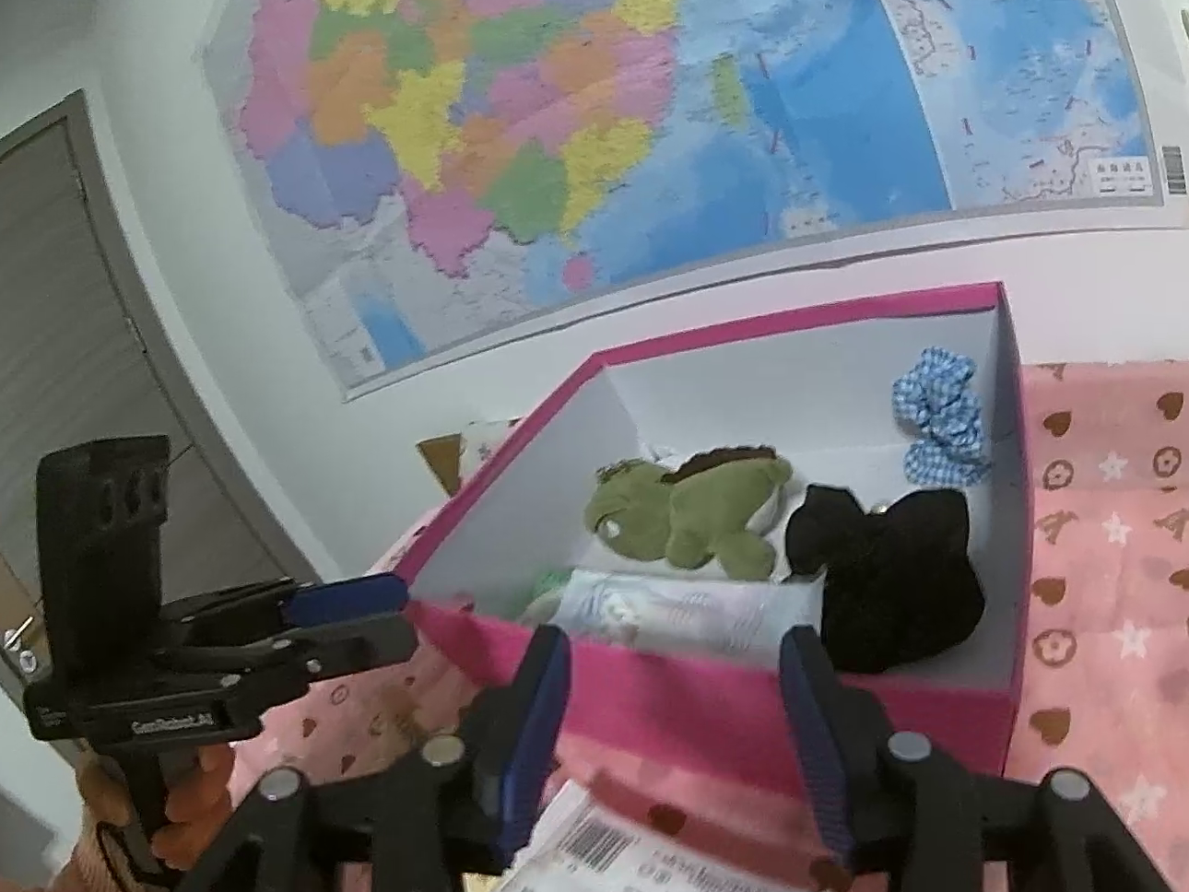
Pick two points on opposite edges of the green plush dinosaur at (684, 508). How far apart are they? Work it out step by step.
Real size ≈ 6.4 cm
Edge pixels: (674, 566), (694, 457)
Size in pixels = sqrt((694 - 674)^2 + (566 - 457)^2) = 111 px
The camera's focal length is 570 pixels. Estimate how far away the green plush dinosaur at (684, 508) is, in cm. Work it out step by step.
Distance from the camera = focal length * real size / size in pixels = 570 * 6.4 / 111 = 32.9 cm
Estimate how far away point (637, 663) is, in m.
0.170
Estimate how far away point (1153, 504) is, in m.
0.229
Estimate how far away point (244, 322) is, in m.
0.770
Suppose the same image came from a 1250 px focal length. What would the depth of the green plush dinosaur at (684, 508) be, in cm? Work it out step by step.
Distance from the camera = focal length * real size / size in pixels = 1250 * 6.4 / 111 = 72.1 cm
